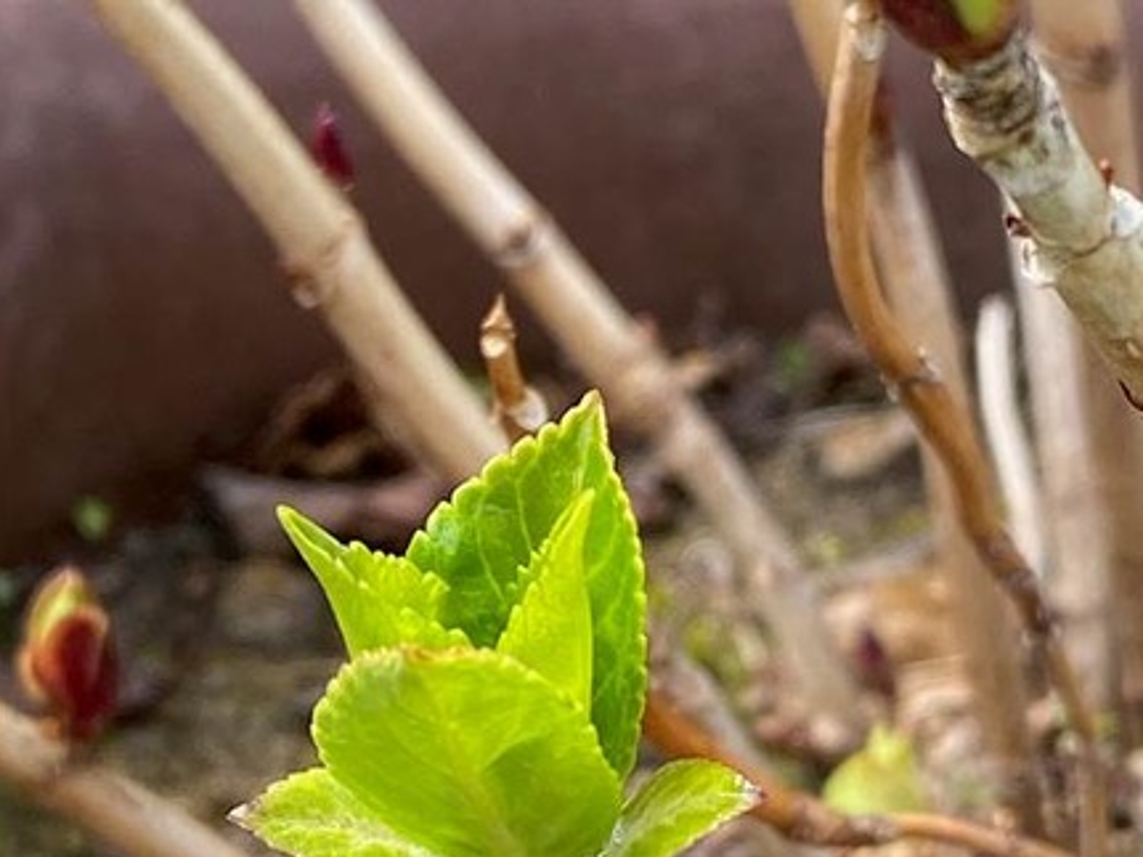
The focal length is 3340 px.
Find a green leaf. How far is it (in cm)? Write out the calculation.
Position in the image: (510, 542)
Edge pixels: (502, 457), (632, 765)
Size in the image = √((632 − 502)² + (765 − 457)²) = 334 px
Physical size ≈ 2.9 cm
Distance from the camera = focal length × physical size / size in the image = 3340 × 2.9 / 334 = 29.0 cm
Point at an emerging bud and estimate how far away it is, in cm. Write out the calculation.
Position in the image: (70, 656)
Edge pixels: (57, 571), (80, 738)
Size in the image = √((80 − 57)² + (738 − 571)²) = 169 px
Physical size ≈ 1.9 cm
Distance from the camera = focal length × physical size / size in the image = 3340 × 1.9 / 169 = 37.6 cm
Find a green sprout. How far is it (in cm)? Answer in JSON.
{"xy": [497, 709], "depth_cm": 26.8}
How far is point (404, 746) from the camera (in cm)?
27.3
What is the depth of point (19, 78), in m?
0.550
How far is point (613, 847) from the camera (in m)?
0.284
